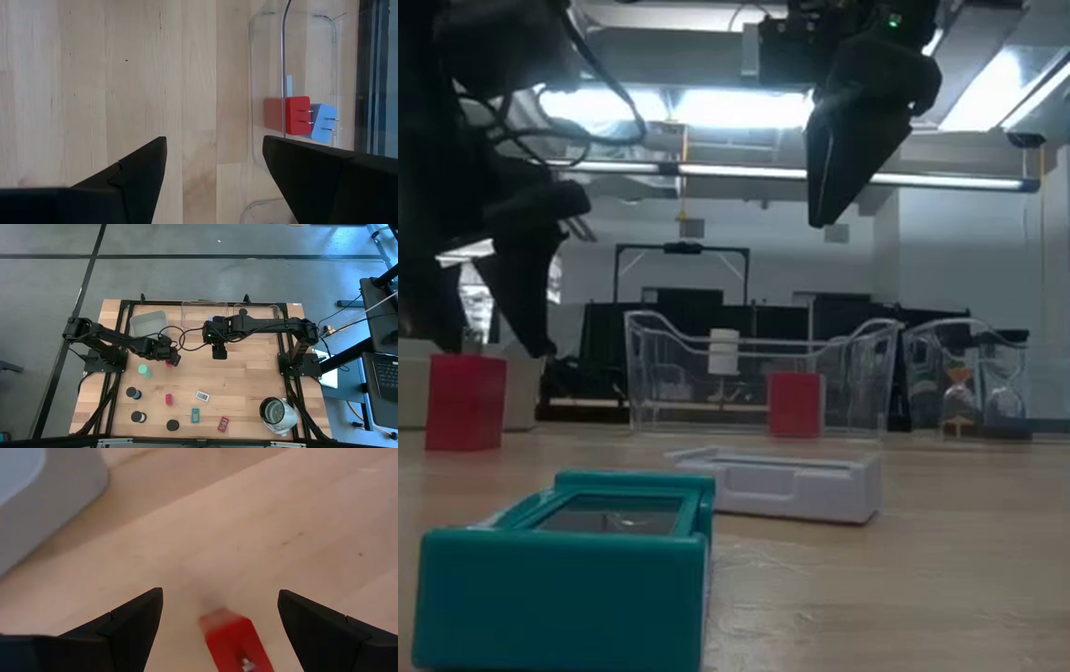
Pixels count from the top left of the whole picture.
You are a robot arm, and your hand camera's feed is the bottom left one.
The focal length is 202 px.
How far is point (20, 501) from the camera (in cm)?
10.6
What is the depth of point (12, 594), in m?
0.15
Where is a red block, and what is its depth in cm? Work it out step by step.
Pixel: (237, 642)
Edge pixels: (211, 655), (257, 634)
Size in pixels = √((257 − 211)² + (655 − 634)²) = 51 px
Physical size ≈ 2.8 cm
Depth = focal length × physical size ÷ size in pixels = 202 × 2.8 ÷ 51 = 11.1 cm
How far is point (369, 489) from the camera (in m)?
0.19
